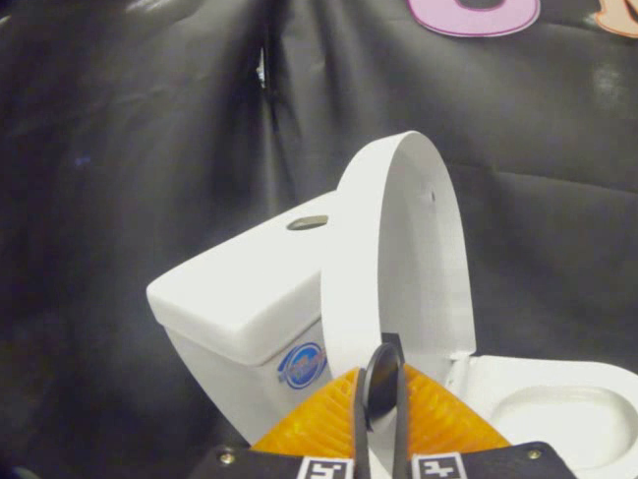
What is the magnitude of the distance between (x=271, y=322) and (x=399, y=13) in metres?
0.740

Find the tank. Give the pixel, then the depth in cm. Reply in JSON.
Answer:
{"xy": [241, 306], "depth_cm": 19.0}

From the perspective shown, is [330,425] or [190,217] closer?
[330,425]

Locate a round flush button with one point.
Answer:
(307, 222)

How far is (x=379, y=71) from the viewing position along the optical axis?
59.4 cm

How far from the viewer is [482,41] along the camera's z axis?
468 mm

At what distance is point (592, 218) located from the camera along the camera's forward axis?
1.511 ft

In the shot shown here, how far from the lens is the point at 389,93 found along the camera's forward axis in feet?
1.980

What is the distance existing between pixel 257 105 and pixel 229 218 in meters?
0.258

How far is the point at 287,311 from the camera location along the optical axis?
0.202 meters

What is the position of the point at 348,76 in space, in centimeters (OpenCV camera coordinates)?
(4.6, -40.1, 60.9)

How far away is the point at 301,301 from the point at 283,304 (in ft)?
0.052

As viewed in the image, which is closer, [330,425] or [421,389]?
[330,425]

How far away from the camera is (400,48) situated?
0.559 meters

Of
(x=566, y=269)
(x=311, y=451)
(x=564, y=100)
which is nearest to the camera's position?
(x=311, y=451)

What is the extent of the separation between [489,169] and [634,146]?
324mm

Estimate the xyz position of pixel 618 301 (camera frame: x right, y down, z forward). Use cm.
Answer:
(64.0, 15.4, 46.2)

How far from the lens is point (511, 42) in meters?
0.435

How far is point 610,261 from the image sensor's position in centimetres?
45.6
